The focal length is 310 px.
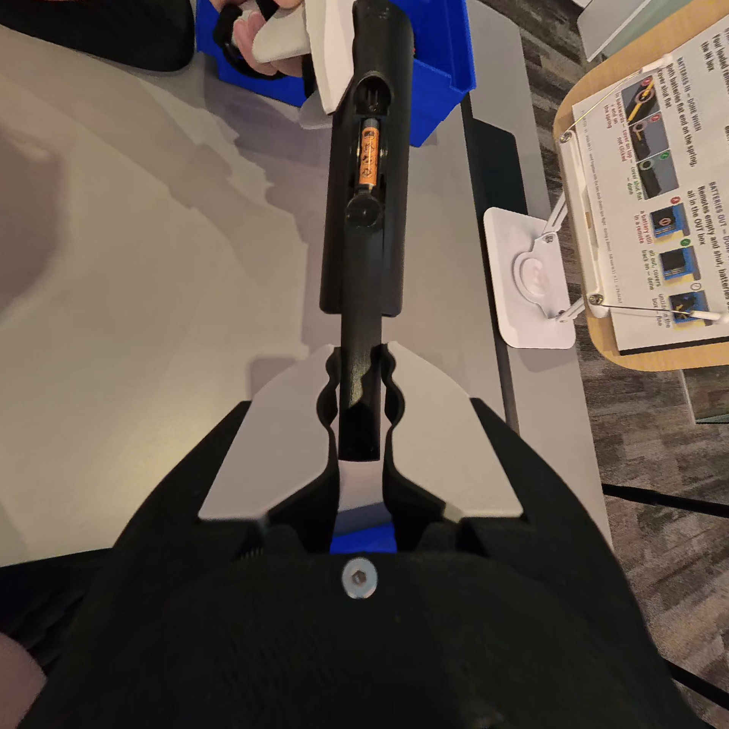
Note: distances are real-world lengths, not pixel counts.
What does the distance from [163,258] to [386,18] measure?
0.25m

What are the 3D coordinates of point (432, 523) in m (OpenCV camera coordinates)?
(0.015, 0.035, 0.067)

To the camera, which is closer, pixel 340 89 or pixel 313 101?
pixel 340 89

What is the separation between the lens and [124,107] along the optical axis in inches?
11.78

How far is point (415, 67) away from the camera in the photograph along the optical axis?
12.89 inches

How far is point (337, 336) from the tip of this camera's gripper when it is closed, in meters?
0.20

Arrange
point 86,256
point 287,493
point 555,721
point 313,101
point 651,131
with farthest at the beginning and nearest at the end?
point 651,131, point 86,256, point 313,101, point 287,493, point 555,721

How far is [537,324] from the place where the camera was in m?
0.47

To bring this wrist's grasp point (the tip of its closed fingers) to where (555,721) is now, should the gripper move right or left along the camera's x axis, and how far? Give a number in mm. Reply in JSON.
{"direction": "right", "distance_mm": 24}

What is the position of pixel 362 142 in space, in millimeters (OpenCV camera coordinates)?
(-1, -116, 160)

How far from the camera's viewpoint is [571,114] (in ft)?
1.16

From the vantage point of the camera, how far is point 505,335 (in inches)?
17.44

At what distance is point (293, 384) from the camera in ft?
0.34

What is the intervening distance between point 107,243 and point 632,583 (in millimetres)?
2293

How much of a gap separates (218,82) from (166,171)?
13.3cm

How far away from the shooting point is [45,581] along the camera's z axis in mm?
209

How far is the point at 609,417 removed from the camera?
166.1 centimetres

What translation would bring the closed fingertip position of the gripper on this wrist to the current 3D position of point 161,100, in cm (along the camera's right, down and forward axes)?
(-20.7, -26.5, 16.9)

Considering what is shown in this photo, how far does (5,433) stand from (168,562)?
0.29 metres

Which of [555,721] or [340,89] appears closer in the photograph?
[555,721]

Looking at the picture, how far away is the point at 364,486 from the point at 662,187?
0.42 m

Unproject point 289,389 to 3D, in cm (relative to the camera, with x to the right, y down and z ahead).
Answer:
(-2.5, 0.8, 10.0)

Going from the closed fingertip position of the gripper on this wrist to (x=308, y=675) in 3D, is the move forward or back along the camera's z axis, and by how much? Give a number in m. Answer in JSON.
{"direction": "back", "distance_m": 0.105}

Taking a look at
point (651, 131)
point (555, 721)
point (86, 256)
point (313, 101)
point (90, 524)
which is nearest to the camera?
point (555, 721)

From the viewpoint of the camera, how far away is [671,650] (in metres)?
1.52

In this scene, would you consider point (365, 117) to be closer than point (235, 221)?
Yes

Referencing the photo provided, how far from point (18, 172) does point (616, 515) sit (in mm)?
2222
